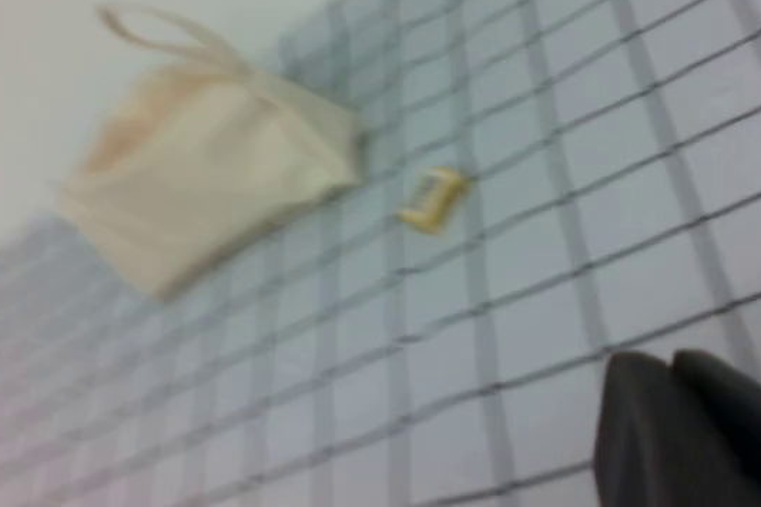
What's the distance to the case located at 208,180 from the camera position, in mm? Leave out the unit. 487
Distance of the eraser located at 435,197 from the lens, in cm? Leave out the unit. 44.2
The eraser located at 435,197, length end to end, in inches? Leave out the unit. 1.5
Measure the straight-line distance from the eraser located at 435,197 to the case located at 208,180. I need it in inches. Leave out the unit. 5.1
